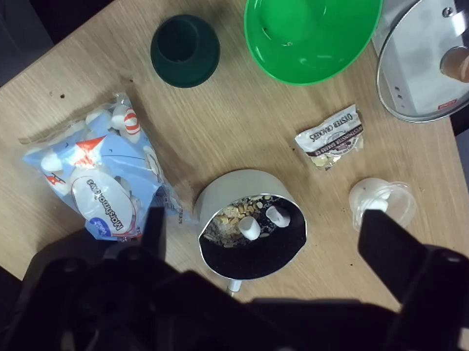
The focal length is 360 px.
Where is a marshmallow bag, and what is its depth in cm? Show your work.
Position in the image: (95, 161)
Edges: (71, 207), (154, 154)
Apparent span = sqrt((154 - 71)**2 + (207 - 154)**2) = 98 px
Real span ~ 13.1 cm
Distance from the camera = focal length * real span / apparent span = 360 * 13.1 / 98 = 48.1 cm
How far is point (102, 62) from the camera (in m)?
0.453
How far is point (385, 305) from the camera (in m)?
0.788
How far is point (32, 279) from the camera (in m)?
0.487
